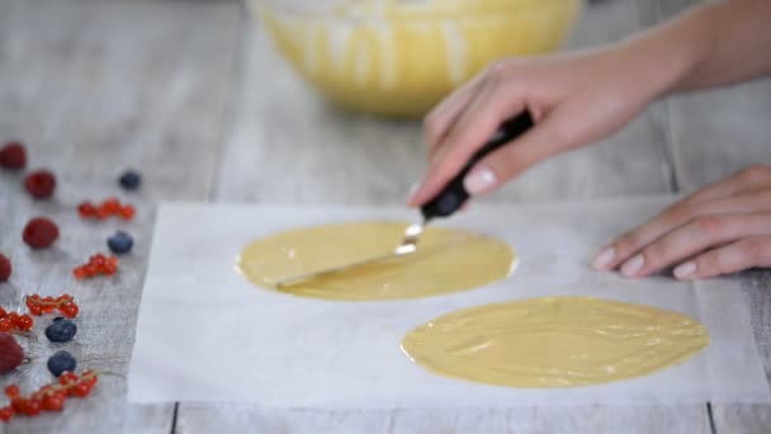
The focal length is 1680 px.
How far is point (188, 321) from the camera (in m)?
0.90
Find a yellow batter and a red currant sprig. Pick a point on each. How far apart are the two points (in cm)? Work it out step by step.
Yellow batter: pixel (554, 343), depth ≈ 86.7 cm
Red currant sprig: pixel (107, 210), depth ≈ 101.9 cm
Offset across the image ≈ 26.5 cm
Depth offset = 101.9 − 86.7 = 15.2 cm
Total distance = √(offset across the image² + depth offset²) = √(26.5² + 15.2²) = 30.5 cm
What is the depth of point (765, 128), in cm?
111.4
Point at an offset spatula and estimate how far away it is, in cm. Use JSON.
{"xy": [435, 206], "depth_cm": 95.2}
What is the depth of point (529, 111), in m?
0.95
